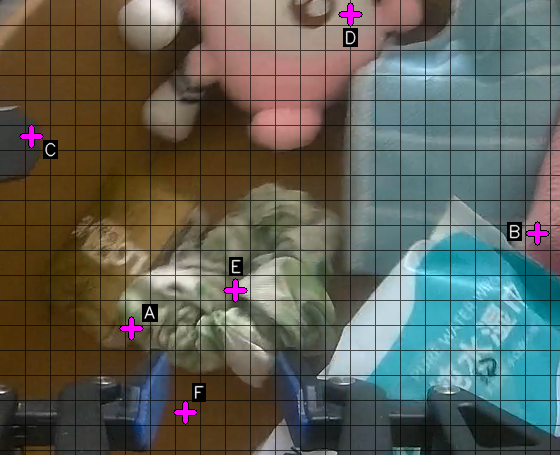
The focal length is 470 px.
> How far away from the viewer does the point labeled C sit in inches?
~3.9 inches
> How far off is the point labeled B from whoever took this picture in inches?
~5.6 inches
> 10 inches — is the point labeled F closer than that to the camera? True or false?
true
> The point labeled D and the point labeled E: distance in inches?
~4.9 inches
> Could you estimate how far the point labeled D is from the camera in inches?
~7.4 inches
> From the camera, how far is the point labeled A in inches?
~7.2 inches
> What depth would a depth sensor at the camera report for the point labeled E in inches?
~6.9 inches
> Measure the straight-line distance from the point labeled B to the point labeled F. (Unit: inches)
~6.1 inches
